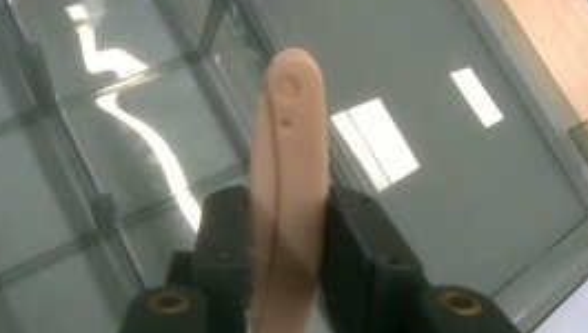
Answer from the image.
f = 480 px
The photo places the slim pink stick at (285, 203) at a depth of 8.6 cm.
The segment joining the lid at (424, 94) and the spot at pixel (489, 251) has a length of 7.1 cm.
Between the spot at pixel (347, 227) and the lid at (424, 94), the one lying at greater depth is the lid at (424, 94).
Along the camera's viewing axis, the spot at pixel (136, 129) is 17.2 cm out.
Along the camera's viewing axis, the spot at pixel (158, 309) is 6.4 cm out.
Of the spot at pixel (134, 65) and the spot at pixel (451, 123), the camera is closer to the spot at pixel (134, 65).
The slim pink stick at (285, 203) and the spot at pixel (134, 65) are 11.9 cm apart.
